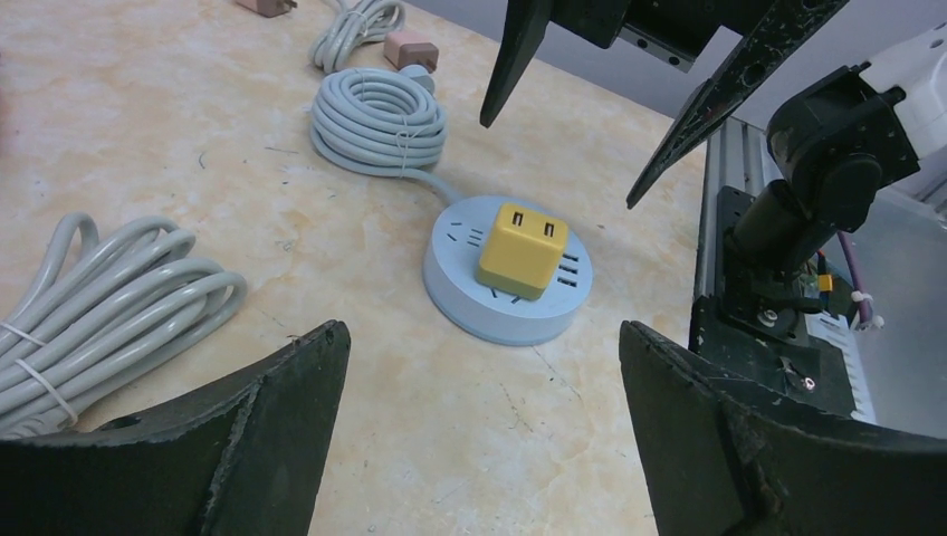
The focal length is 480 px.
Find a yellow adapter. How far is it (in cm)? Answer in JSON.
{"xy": [520, 257], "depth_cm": 26.2}
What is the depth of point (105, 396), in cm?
21.6
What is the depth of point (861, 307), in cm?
41.1
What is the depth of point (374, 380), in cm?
25.7
